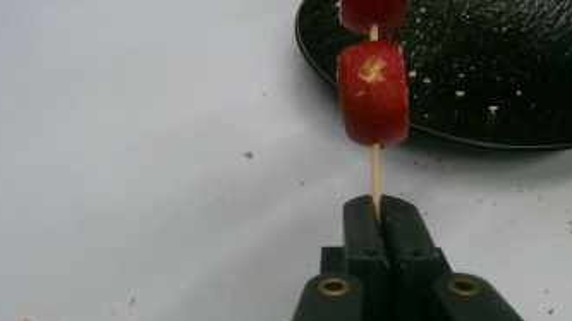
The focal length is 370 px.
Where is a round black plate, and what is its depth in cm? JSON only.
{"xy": [526, 72], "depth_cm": 22.6}
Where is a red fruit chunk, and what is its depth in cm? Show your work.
Position in the image: (370, 71)
Opposite edges: (368, 41), (376, 142)
Apparent size = √((376 − 368)² + (142 − 41)²) = 101 px
Actual size ≈ 2.3 cm
Depth = focal length × actual size / apparent size = 370 × 2.3 / 101 = 8.4 cm
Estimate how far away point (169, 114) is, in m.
0.199
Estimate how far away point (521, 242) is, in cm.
16.3
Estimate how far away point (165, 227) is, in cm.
15.7
